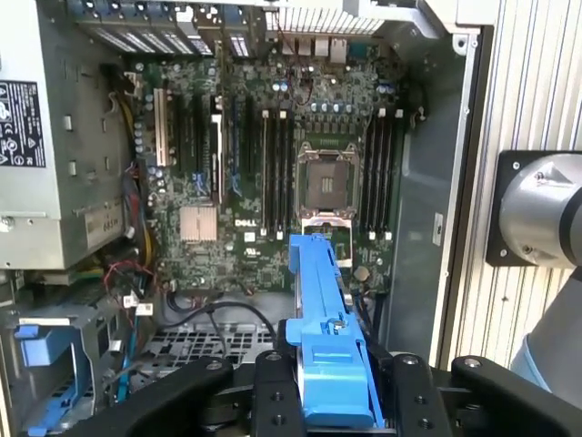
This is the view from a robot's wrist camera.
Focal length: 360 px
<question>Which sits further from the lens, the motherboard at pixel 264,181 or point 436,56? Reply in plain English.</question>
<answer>Probably the motherboard at pixel 264,181.</answer>
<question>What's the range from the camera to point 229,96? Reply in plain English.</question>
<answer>It's roughly 42.2 cm from the lens.</answer>
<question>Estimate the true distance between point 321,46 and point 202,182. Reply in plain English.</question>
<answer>I'd say 20.7 cm.</answer>
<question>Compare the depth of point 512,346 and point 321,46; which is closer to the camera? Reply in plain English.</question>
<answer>Point 321,46, it seems.</answer>
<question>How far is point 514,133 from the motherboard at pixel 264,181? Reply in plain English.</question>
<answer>Roughly 34.2 cm in a straight line.</answer>
